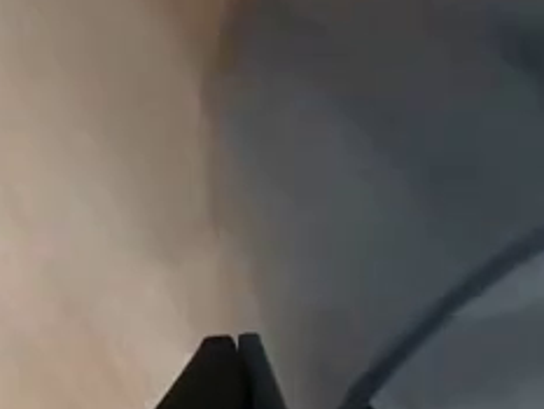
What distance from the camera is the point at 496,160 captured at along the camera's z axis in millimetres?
146

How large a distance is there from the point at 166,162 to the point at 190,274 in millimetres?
25

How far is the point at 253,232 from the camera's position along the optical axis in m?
0.142

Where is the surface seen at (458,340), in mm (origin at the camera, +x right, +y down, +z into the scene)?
(39, 29, 167)

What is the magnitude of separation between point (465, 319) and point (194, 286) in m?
0.059

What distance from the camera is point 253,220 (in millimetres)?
140

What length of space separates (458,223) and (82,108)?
0.075m

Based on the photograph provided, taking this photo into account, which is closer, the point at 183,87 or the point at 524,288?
the point at 183,87

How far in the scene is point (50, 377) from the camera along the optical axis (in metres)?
0.147

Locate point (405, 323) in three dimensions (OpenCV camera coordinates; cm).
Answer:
(2.7, 2.5, 16.2)

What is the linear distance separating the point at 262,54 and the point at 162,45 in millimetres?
16

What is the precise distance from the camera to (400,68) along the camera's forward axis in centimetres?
13.2

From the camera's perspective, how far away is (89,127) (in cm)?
12.2

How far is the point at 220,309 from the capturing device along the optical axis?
0.150 meters

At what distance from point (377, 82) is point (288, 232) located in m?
0.032

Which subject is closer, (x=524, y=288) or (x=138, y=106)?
(x=138, y=106)

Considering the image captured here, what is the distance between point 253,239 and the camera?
14.2 cm

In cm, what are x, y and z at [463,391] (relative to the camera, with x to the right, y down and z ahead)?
(4.2, 4.2, 17.6)

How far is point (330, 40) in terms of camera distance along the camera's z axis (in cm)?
12.6

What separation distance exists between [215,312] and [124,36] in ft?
0.195
